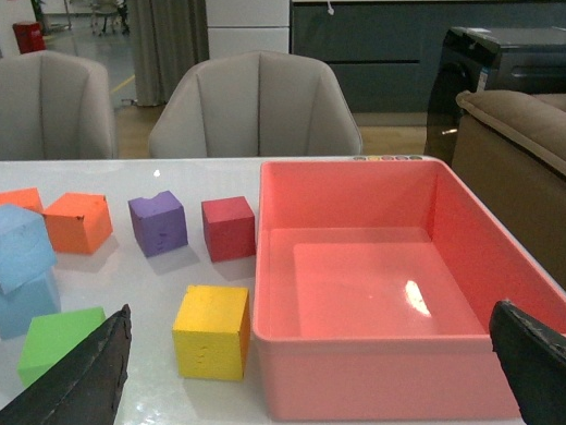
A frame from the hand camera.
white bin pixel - Not in view
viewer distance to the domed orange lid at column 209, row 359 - Domed orange lid not visible
